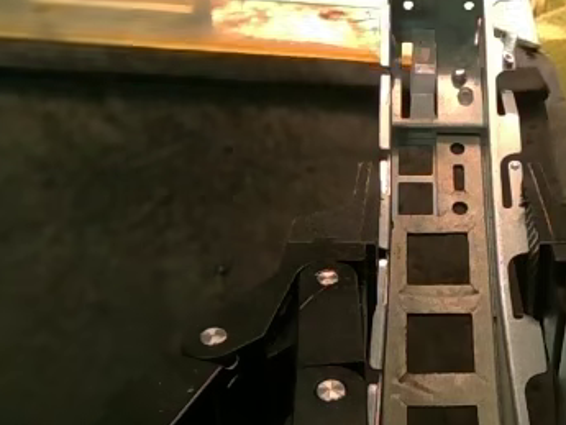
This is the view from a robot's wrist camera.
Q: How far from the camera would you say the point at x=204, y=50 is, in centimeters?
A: 40.0 centimeters or so.
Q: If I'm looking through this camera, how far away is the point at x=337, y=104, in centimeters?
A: The depth is 39.1 centimeters.
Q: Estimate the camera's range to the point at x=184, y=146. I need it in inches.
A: Somewhere near 14.7 inches.
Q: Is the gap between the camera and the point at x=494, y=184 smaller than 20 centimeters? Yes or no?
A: yes
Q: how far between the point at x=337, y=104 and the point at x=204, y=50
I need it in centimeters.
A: Just about 7.8 centimeters.
